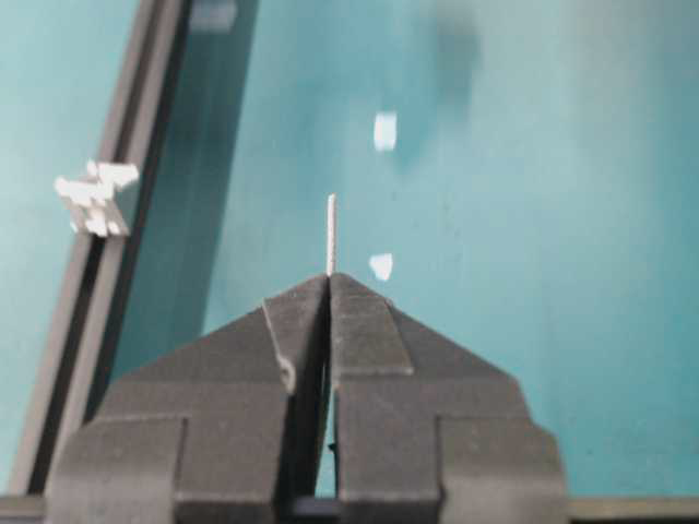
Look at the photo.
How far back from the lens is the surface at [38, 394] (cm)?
24.2 cm

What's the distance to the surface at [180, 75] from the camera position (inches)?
13.9 in

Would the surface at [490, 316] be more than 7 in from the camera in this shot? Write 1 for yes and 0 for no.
1

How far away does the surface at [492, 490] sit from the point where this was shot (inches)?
2.6 in

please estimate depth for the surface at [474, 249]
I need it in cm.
31.8 cm

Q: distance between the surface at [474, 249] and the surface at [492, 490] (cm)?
25.7 cm

